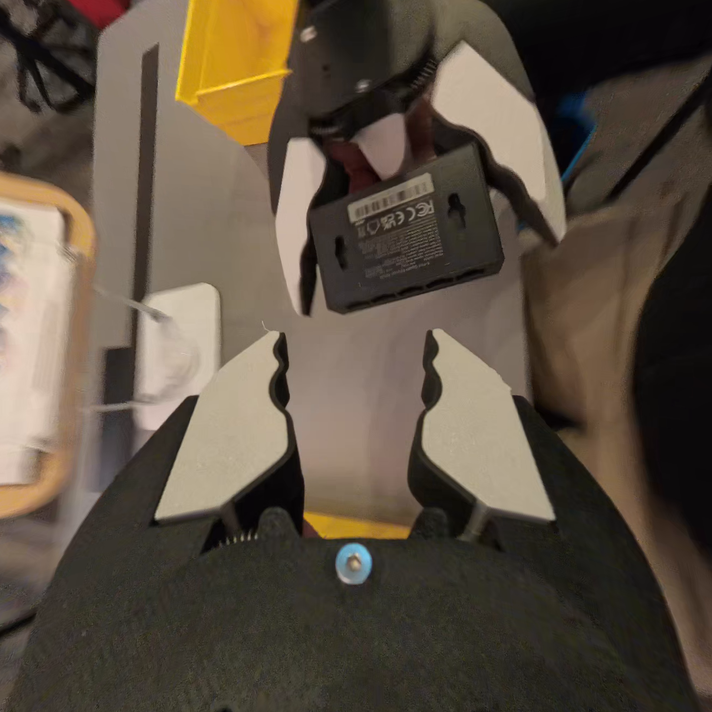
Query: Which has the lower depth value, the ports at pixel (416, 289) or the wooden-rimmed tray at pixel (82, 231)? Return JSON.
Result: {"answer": "ports"}
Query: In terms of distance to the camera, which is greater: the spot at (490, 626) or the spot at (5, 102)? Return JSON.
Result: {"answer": "spot at (5, 102)"}
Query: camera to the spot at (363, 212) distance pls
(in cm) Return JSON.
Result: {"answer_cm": 14.4}
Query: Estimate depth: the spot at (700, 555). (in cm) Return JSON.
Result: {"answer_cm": 24.1}
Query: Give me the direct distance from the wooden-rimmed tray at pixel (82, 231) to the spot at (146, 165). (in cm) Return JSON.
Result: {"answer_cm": 32.1}
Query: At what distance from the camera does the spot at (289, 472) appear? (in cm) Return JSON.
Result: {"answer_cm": 7.1}
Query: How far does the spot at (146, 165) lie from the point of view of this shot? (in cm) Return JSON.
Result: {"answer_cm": 54.9}
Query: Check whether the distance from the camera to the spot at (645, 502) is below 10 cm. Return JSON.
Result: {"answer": false}
